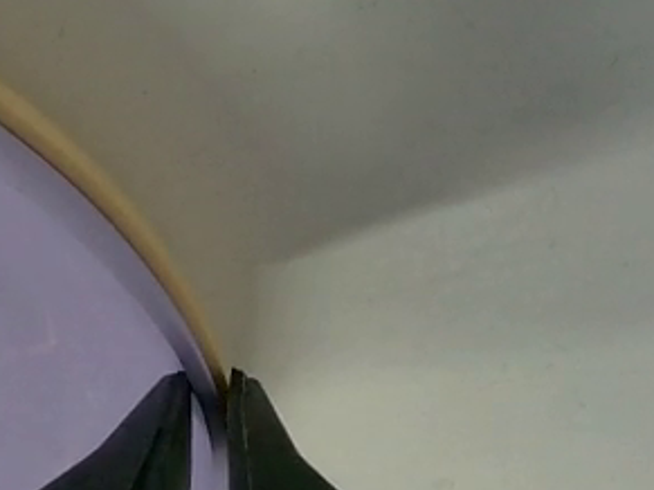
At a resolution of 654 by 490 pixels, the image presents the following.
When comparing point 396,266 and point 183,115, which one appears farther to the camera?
point 396,266

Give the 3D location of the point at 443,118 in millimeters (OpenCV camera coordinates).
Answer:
(19, -21, 152)

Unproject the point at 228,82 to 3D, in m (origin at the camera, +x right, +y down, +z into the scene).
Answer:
(-0.016, -0.026, 0.143)

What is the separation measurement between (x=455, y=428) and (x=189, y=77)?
106mm

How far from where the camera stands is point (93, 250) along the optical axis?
14.8 centimetres

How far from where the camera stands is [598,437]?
0.695ft

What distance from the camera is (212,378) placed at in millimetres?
163

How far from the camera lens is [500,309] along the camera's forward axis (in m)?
0.181

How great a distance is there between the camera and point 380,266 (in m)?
0.171

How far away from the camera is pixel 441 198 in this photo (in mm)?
162

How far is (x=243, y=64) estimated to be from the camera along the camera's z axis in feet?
0.462

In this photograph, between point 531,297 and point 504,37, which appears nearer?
point 504,37

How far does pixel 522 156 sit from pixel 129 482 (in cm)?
9.5

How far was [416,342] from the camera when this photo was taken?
0.185 meters

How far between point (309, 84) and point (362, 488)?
11.1 centimetres

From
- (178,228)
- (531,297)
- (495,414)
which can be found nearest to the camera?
(178,228)

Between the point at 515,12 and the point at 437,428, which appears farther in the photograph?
the point at 437,428

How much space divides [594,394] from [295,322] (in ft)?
0.238

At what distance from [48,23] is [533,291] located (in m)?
0.105

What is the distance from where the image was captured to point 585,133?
157 millimetres

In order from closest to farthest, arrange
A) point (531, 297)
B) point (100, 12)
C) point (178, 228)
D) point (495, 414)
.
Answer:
1. point (100, 12)
2. point (178, 228)
3. point (531, 297)
4. point (495, 414)

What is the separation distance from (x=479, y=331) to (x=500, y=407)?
2.6cm

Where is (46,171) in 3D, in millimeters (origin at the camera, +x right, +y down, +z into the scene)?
(-46, -12, 140)
